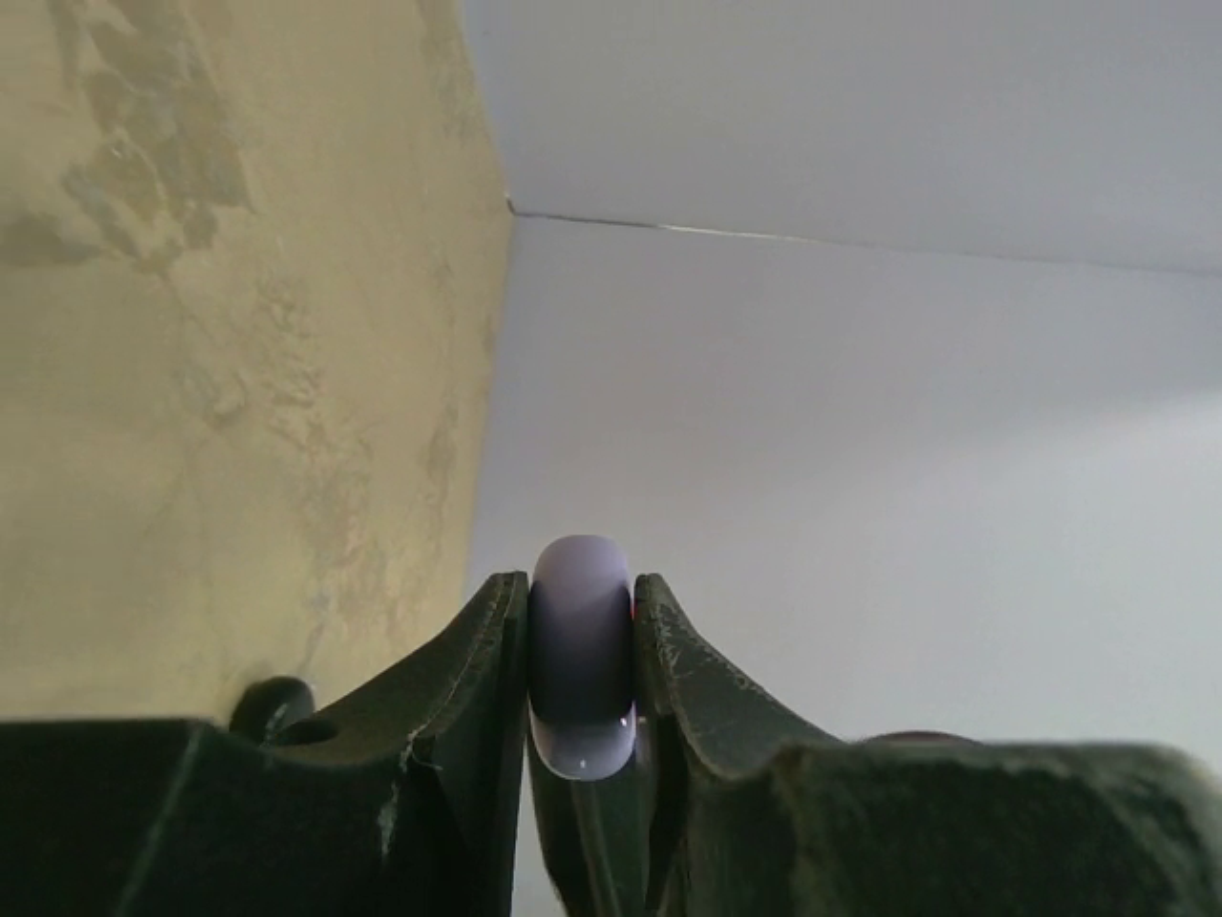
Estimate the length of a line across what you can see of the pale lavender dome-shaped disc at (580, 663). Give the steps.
True size ≈ 4.4 cm
Edges: (576, 537), (584, 780)
Size in the image = sqrt((584 - 576)^2 + (780 - 537)^2) = 243 px
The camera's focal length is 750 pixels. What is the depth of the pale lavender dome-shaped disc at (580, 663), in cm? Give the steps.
Distance from the camera = focal length * true size / size in the image = 750 * 4.4 / 243 = 13.6 cm
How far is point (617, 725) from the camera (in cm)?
13.2
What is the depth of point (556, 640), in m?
0.130
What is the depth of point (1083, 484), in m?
0.795
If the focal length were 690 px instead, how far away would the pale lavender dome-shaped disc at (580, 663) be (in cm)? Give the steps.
Distance from the camera = focal length * true size / size in the image = 690 * 4.4 / 243 = 12.5 cm
